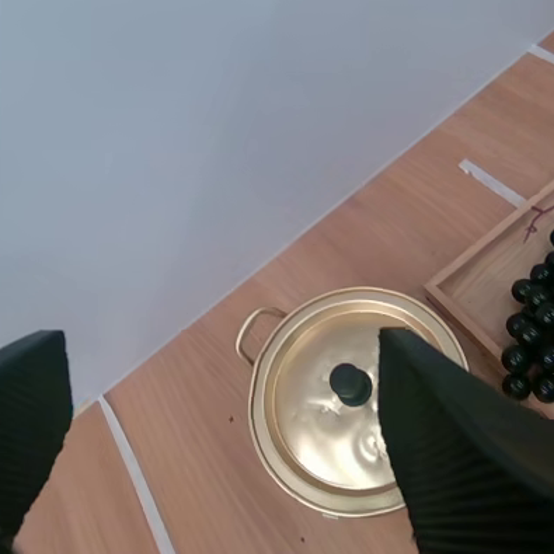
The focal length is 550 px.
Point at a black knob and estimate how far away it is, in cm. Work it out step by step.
Location: (349, 382)
Edge pixels: (334, 367), (366, 399)
Size in the image = sqrt((366 - 334)^2 + (399 - 367)^2) = 45 px
Actual size: about 3.4 cm
Depth = focal length * actual size / size in the image = 550 * 3.4 / 45 = 41.6 cm
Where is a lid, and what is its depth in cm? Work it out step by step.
Location: (316, 427)
Edge pixels: (299, 499), (394, 293)
Size in the image = sqrt((394 - 299)^2 + (499 - 293)^2) = 227 px
Actual size: about 16.7 cm
Depth = focal length * actual size / size in the image = 550 * 16.7 / 227 = 40.5 cm
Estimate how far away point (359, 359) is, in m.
0.418
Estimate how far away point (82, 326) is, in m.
0.505
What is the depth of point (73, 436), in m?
0.561
